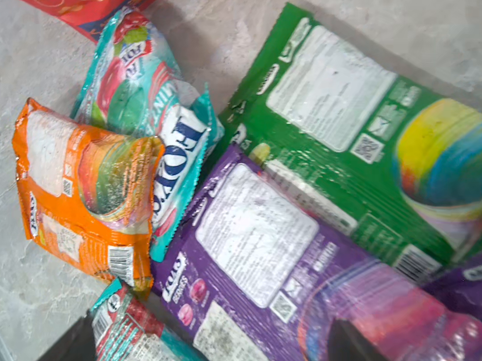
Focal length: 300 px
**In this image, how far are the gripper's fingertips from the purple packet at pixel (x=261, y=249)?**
Roughly 8.7 centimetres

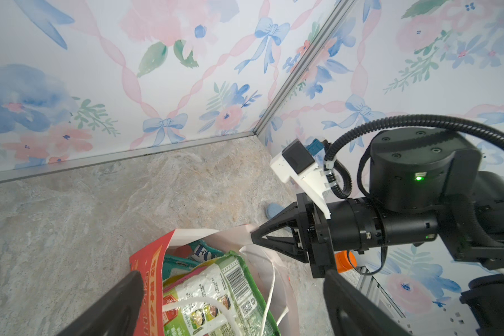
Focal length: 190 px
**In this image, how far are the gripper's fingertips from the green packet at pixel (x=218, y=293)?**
Roughly 17.3 centimetres

